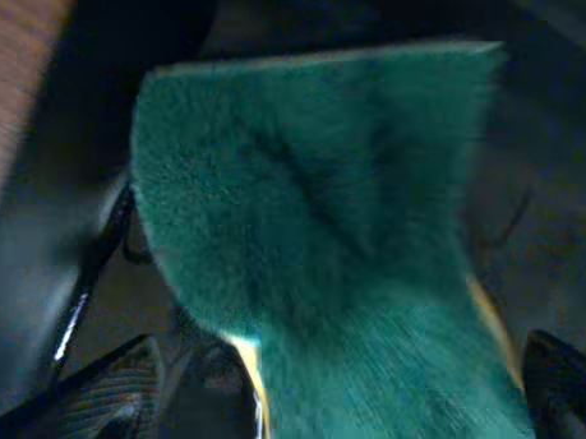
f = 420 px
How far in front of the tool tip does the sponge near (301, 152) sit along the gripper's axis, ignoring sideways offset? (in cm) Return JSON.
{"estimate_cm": 2.2}

